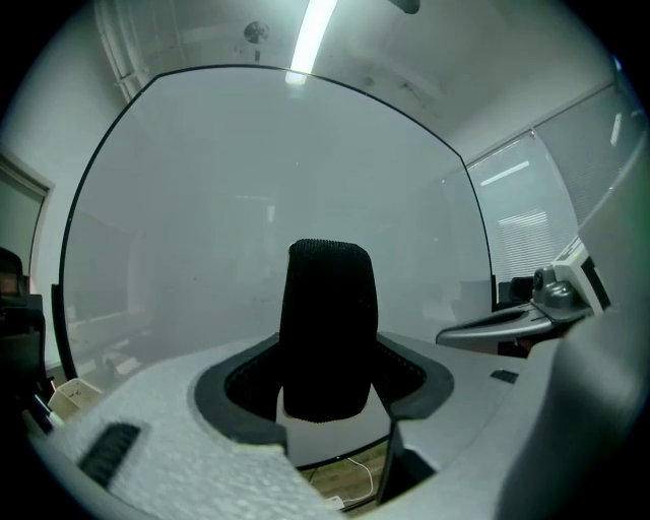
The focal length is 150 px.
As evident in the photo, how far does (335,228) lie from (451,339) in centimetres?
18.2

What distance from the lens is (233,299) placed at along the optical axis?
153 mm

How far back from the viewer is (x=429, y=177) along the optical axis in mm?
321

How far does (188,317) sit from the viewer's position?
0.132 meters

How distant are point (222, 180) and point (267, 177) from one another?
0.192 ft

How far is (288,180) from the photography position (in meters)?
0.192

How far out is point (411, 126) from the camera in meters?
0.351

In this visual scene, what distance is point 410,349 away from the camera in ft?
0.225

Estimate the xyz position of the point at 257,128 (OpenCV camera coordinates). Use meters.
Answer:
(-0.107, -0.204, 0.185)

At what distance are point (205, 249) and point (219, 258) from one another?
20mm

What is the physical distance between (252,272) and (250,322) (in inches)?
2.24

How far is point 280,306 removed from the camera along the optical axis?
0.559 feet

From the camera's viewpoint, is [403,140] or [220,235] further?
[403,140]

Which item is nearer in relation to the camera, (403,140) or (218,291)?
(218,291)

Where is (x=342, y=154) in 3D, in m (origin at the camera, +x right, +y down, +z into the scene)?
(0.029, -0.178, 0.231)

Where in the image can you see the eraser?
(328, 326)

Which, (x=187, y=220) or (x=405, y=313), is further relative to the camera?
(x=405, y=313)

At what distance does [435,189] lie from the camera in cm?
32.2
